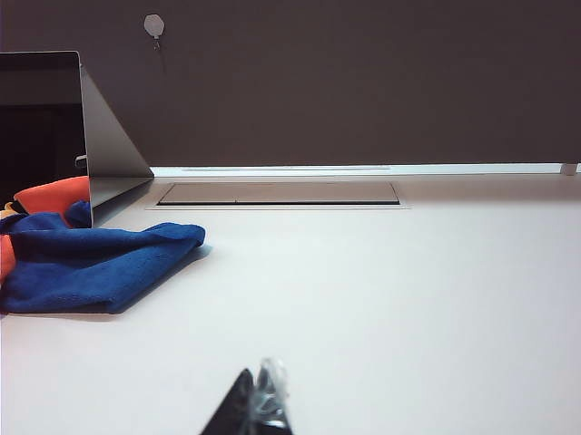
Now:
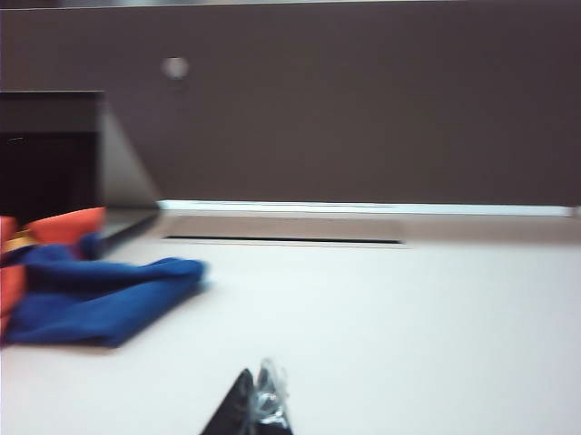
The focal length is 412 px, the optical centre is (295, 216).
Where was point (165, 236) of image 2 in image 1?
[156, 203]
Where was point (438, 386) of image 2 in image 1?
[445, 337]
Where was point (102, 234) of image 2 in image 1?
[90, 202]
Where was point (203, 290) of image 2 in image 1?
[202, 255]
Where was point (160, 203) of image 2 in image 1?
[146, 170]
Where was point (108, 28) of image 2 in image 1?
out of view
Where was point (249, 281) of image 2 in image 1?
[247, 244]
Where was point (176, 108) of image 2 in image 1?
[160, 69]
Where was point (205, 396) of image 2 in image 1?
[215, 356]
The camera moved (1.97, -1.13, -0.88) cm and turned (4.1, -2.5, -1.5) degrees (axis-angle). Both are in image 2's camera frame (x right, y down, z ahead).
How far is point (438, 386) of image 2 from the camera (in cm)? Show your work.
In image 1: (445, 337)
Lens distortion: small
Corrected for the turn = (445, 337) rotated by (-4.1, 2.5, 1.5) degrees = (466, 377)
Disparity in x = 466 - 438 = 28 px
Pixels from centre = 466 - 295 = 171 px
Depth = (focal length * move right - pixels from centre * move ahead) / disparity = (412 * 1.97 - 171 * (-0.88)) / 28 = (811.64 - (-150.48)) / 28 = 962.12 / 28 = 34.4 cm
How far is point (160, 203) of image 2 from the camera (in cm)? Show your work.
In image 1: (146, 170)
Lens distortion: small
Corrected for the turn = (146, 170) rotated by (-4.1, 2.5, 1.5) degrees = (168, 197)
Disparity in x = 168 - 160 = 8 px, too small to triangulate
Depth by eye: about 76.6 cm
